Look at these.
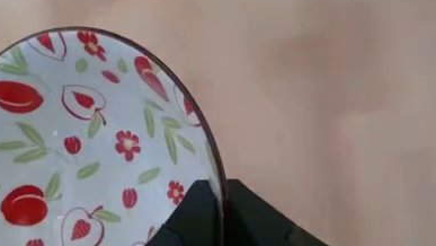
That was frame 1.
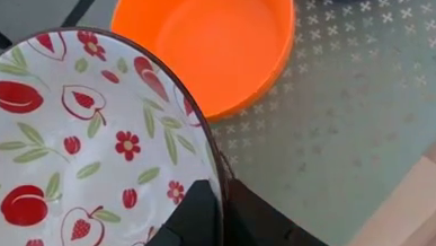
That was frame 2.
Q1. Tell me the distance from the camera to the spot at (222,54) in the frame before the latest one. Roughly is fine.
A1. 351 mm

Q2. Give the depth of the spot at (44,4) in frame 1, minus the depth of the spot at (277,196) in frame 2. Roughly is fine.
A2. 171 mm

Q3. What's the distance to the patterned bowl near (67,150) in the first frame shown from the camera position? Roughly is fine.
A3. 149 mm

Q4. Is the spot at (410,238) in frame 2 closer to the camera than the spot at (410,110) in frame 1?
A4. no

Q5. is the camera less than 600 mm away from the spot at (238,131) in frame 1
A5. yes

